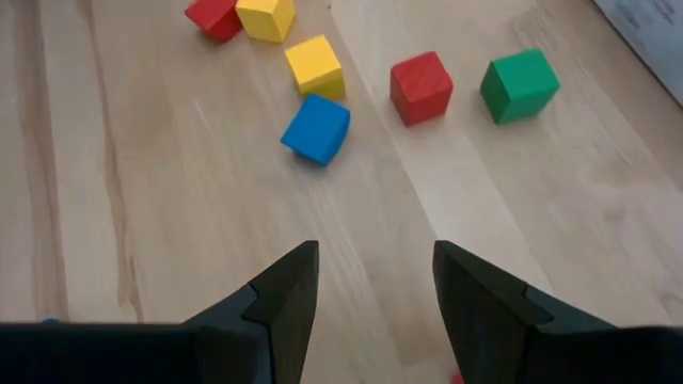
**Is the red cube at (421, 86) to the right of the yellow cube at (315, 65) or to the left of it, in the image?**
right

**Which horizontal direction in the frame leads the yellow cube at (315, 65) to the green cube at (521, 86)?**
right

**Taking the red cube at (421, 86) as the fixed target, in which direction, right or left, must the blue cube at (316, 127) travel within the frame?**
right

**In this photo, which way must the yellow cube at (315, 65) travel vertically to reach the blue cube at (316, 127): up or down?**
down

